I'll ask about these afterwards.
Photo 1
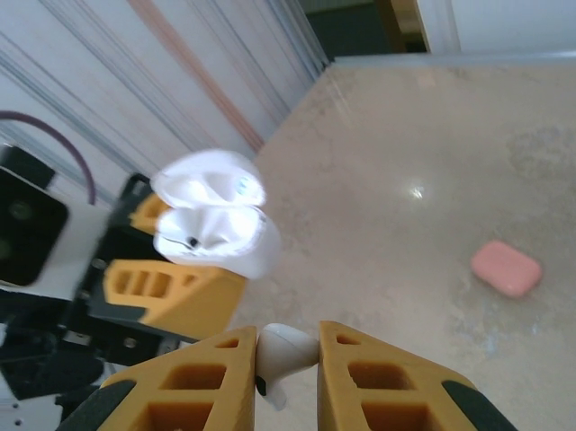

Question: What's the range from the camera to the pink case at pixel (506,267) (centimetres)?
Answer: 35.6

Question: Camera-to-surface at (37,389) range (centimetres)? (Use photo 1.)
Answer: 24.6

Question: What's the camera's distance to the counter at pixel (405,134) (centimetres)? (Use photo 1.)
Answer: 56.2

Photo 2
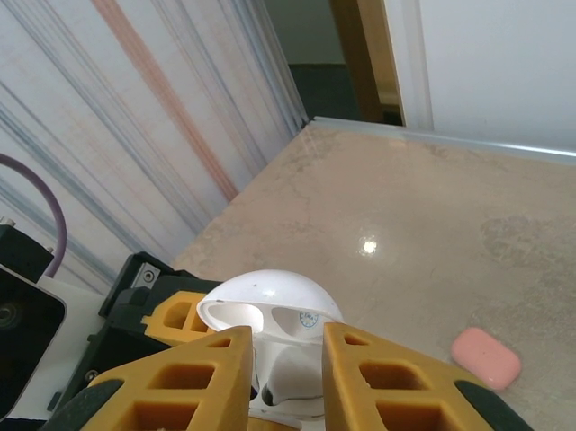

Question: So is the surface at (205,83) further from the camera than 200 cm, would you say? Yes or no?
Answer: no

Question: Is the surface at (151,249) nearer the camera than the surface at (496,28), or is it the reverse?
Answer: surface at (496,28)

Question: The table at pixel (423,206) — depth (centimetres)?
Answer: 54.0

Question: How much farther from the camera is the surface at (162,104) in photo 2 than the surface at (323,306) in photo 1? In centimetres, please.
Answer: 18.3

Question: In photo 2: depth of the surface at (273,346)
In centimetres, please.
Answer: 10.5

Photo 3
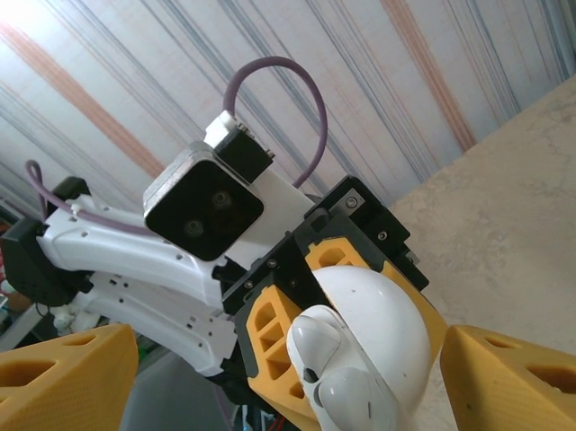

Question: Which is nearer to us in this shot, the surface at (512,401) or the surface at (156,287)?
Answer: surface at (512,401)

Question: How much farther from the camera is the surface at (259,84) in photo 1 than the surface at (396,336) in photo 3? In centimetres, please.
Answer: 70.4

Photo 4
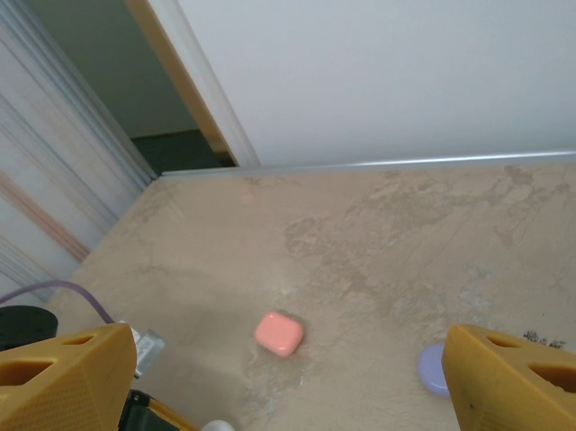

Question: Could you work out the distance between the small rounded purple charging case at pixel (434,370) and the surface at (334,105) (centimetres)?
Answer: 48.7

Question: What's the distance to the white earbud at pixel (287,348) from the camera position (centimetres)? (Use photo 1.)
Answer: 8.4

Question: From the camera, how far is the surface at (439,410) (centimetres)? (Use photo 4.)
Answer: 32.6

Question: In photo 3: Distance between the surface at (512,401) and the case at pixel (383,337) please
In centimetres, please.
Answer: 2.7

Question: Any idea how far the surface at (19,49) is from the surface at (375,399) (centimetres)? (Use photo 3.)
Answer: 74.3

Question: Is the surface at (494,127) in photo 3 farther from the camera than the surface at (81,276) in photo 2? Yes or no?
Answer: yes

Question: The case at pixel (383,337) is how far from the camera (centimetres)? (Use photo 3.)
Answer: 8.2

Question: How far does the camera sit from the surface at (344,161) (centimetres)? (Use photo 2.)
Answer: 68.6

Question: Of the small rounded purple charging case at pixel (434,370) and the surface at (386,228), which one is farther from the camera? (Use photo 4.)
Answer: surface at (386,228)

